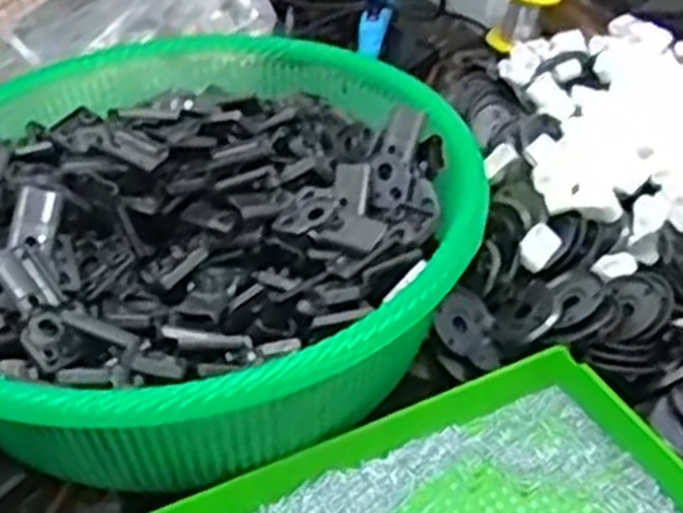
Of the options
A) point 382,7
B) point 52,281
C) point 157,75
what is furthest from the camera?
point 382,7

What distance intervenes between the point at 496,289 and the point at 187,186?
190 mm

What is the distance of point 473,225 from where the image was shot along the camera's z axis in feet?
1.575

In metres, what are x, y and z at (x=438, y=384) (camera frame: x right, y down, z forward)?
(0.055, 0.073, 0.555)

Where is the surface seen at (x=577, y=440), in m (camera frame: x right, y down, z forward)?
(0.123, 0.095, 0.506)

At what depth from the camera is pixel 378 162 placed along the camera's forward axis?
550 millimetres

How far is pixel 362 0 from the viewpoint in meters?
0.880

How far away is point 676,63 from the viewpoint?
29.44 inches

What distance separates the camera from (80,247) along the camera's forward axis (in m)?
0.500

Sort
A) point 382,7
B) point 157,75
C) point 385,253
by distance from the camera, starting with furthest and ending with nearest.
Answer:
1. point 382,7
2. point 157,75
3. point 385,253

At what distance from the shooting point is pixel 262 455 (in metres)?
0.462

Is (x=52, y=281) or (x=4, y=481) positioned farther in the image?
(x=4, y=481)

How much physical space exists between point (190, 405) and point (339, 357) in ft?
0.230

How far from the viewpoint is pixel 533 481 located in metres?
0.488

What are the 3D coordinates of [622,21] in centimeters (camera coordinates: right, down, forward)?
(23.0, -19.2, 81.8)

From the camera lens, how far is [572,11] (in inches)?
34.43

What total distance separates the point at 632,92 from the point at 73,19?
0.386 meters

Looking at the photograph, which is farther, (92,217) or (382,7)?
(382,7)

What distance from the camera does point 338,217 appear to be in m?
0.514

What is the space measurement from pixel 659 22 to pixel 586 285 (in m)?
0.337

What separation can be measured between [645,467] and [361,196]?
205 mm

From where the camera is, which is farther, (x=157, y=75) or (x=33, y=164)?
(x=157, y=75)

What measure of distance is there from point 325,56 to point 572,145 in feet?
0.544
